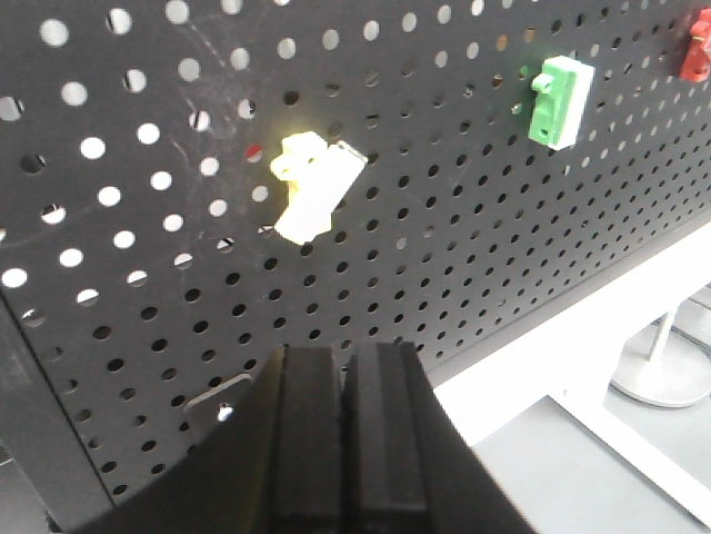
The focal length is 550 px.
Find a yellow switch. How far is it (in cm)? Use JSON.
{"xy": [319, 171], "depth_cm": 19.1}
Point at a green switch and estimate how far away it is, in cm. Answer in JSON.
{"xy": [561, 86], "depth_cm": 23.6}
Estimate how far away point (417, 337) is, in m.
0.293
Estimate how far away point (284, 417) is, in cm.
8.3
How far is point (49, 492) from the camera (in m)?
0.206
